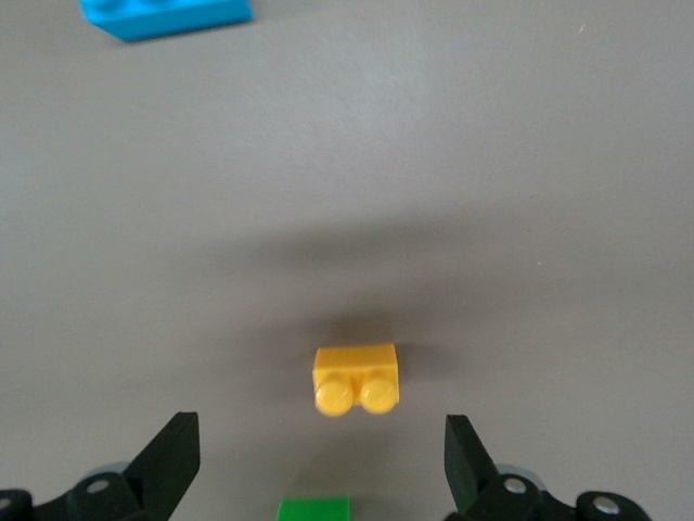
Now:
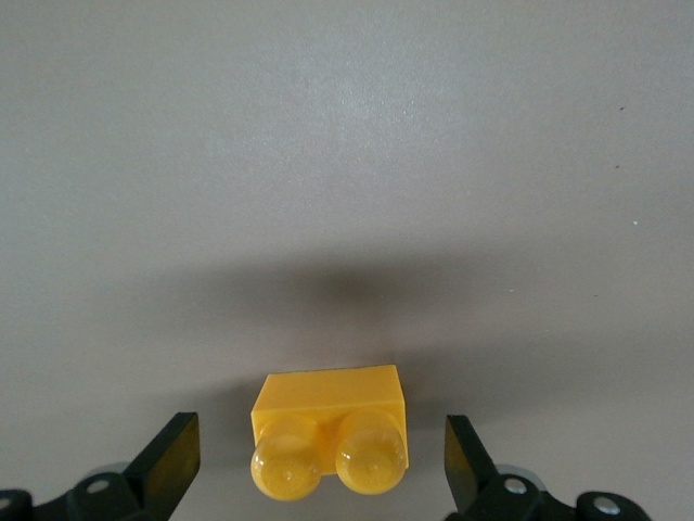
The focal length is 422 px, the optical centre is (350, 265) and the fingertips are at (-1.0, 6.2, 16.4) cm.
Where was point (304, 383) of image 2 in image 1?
[339, 354]
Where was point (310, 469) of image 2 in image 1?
[347, 399]
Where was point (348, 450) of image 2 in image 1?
[366, 391]
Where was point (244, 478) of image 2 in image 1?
[303, 409]
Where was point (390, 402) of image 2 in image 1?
[389, 366]
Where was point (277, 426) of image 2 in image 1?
[327, 376]
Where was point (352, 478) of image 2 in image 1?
[369, 404]
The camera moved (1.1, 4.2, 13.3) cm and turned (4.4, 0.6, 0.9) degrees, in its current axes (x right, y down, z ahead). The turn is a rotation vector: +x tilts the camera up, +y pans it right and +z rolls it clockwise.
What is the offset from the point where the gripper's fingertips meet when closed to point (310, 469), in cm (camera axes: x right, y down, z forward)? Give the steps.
Match in image 1: (347, 399)
Lens distortion: small
Without the rotation = (347, 399) rotated by (-4.4, -0.6, -0.9) degrees = (345, 436)
Shift in x = 345 - 310 = 35 px
Pixels from centre = 345 - 350 = -5 px
Depth = (focal length * move right - pixels from centre * move ahead) / shift = (422 * 1.1 - (-5) * 13.3) / 35 = (464.2 - (-66.5)) / 35 = 530.7 / 35 = 15.2 cm
Right of the camera = (x - centre x) * depth / focal length = (310 - 350) * 15.2 / 422 = -1.4 cm
Down from the camera = (y - centre y) * depth / focal length = (469 - 265) * 15.2 / 422 = 7.3 cm
Offset = (right, down, depth) - fingertips = (-1.4, 7.3, 15.2) - (-1.0, 6.2, 16.4) = (-0.4, 1.1, -1.2) cm
Between the fingers? maybe
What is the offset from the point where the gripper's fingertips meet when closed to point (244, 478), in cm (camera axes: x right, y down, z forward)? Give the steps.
Match in image 1: (303, 409)
Lens distortion: small
Without the rotation = (303, 409) rotated by (-4.4, -0.6, -0.9) degrees = (300, 447)
Shift in x = 300 - 244 = 56 px
Pixels from centre = 300 - 350 = -50 px
Depth = (focal length * move right - pixels from centre * move ahead) / shift = (422 * 1.1 - (-50) * 13.3) / 56 = (464.2 - (-665)) / 56 = 1129.2 / 56 = 20.2 cm
Right of the camera = (x - centre x) * depth / focal length = (244 - 350) * 20.2 / 422 = -5.1 cm
Down from the camera = (y - centre y) * depth / focal length = (478 - 265) * 20.2 / 422 = 10.2 cm
Offset = (right, down, depth) - fingertips = (-5.1, 10.2, 20.2) - (-1.0, 6.2, 16.4) = (-4.1, 4.0, 3.8) cm
Between the fingers? no
